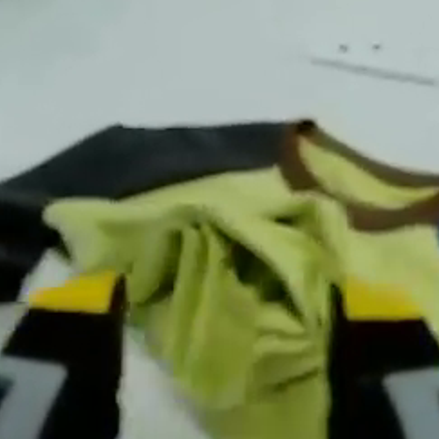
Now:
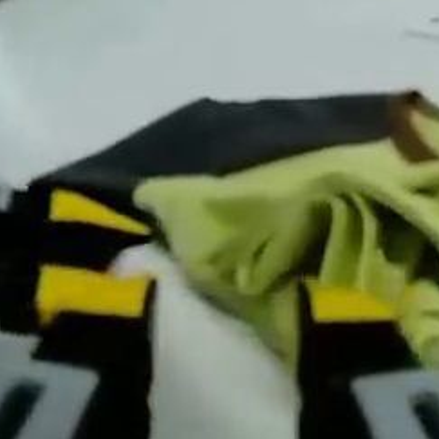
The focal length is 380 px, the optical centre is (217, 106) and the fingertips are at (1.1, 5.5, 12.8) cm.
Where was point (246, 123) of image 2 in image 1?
[152, 149]
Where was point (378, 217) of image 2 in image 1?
[227, 244]
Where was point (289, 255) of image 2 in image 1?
[156, 273]
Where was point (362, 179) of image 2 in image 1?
[211, 210]
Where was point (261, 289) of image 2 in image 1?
[140, 300]
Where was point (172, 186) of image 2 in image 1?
[73, 208]
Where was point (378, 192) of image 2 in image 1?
[222, 222]
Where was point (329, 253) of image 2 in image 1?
[181, 274]
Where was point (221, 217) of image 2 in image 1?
[115, 236]
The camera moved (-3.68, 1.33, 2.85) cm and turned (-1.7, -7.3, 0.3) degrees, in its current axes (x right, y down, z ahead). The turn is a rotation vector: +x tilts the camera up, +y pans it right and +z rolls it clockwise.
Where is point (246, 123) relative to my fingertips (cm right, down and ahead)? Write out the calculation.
Match in image 1: (152, 149)
Lens distortion: small
With the camera's turn undone = (152, 149) rotated by (1.7, 7.3, -0.3) degrees = (201, 137)
Disparity in x = 201 - 246 = -45 px
Pixels from centre = 201 - 217 = -16 px
Depth = (focal length × move right - pixels from centre × move ahead) / disparity = (380 × (-3.68) - (-16) × 2.85) / (-45) = (-1398.4 - (-45.6)) / (-45) = -1352.8 / (-45) = 30.1 cm
Right of the camera = (x - centre x) × depth / focal length = (246 - 217) × 30.1 / 380 = 2.3 cm
Down from the camera = (y - centre y) × depth / focal length = (123 - 106) × 30.1 / 380 = 1.3 cm
Offset = (right, down, depth) - fingertips = (2.3, 1.3, 30.1) - (1.1, 5.5, 12.8) = (1.2, -4.2, 17.3) cm
Between the fingers? no
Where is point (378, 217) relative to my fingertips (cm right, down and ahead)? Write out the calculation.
Match in image 1: (227, 244)
Lens distortion: too large to triangulate
Depth by eye ≈ 13.6 cm
Right of the camera ≈ 6.4 cm
Down from the camera ≈ 4.4 cm
Offset = (right, down, depth) - fingertips = (6.4, 4.4, 13.6) - (1.1, 5.5, 12.8) = (5.3, -1.1, 0.8) cm
Between the fingers? no
